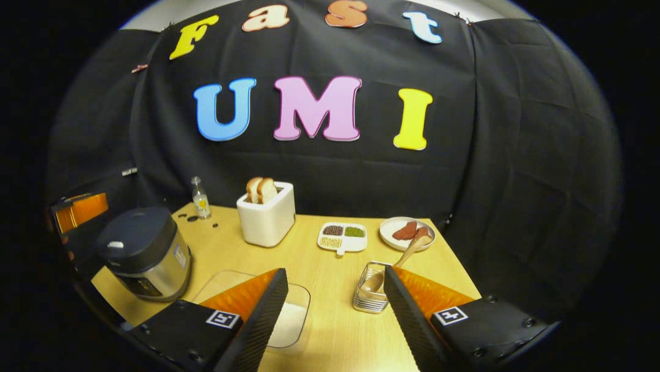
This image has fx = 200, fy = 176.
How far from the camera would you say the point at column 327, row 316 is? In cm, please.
The depth is 32.6 centimeters.
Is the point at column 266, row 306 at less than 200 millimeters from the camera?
Yes.
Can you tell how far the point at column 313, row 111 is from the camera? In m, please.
Roughly 0.728 meters.
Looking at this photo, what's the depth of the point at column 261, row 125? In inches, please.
Close to 29.0 inches.
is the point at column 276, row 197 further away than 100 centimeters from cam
No.
